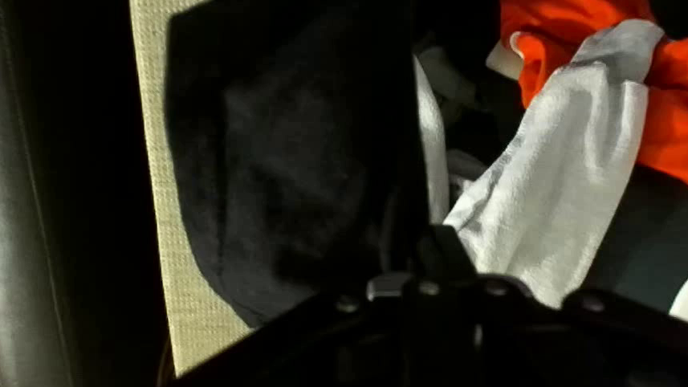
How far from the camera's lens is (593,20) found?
57.2cm

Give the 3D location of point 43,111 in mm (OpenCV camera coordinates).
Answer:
(-322, -88, 624)

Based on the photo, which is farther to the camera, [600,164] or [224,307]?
[224,307]

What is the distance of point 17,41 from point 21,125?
0.087 metres

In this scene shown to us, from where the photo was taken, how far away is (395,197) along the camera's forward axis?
0.163 m

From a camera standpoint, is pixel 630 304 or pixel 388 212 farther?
pixel 388 212

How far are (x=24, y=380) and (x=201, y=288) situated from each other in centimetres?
29.1

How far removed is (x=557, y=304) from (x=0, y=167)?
582 millimetres

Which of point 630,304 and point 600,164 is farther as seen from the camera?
point 600,164

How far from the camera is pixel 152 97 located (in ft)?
1.909

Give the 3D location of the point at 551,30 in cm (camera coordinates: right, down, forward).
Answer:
(20.2, -15.9, 58.9)

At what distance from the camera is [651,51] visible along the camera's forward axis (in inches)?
20.84

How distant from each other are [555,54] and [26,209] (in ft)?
1.907

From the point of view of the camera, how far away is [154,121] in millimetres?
591

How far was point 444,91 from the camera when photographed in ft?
2.274

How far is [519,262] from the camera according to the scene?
0.506 metres

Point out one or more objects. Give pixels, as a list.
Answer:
- shirt [295, 133]

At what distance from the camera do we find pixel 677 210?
20.92 inches
